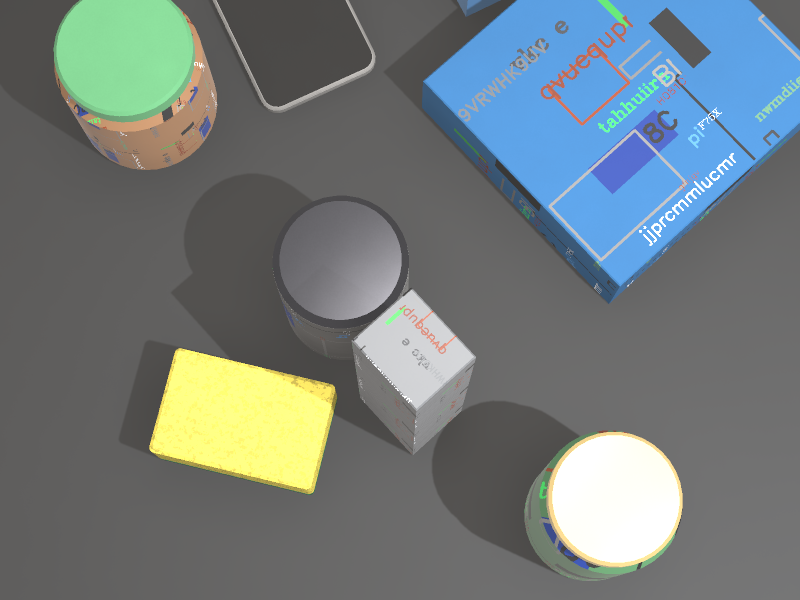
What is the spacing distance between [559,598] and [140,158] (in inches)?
14.11

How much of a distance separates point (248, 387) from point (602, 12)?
30.5 cm

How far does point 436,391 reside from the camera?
790 mm

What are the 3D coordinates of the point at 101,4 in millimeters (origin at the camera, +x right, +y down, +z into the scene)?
(-167, -166, 926)

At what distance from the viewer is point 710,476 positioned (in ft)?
3.203

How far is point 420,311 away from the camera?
79.8 cm

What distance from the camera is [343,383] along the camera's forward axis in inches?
38.86

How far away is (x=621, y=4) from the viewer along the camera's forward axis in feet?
3.220

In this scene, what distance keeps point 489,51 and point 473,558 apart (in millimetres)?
298

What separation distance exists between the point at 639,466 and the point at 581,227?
0.548ft

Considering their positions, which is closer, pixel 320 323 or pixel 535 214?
pixel 320 323

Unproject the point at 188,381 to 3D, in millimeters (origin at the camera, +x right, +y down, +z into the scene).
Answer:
(-121, 47, 946)

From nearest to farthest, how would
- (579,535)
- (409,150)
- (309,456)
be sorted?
(579,535) → (309,456) → (409,150)

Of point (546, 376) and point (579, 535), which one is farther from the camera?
point (546, 376)

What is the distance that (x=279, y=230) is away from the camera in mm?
1006

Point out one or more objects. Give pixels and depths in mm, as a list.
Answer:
- jar (604, 506): 843 mm

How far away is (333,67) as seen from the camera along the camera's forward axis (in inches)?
40.10

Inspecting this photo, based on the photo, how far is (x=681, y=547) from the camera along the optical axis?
0.968 metres
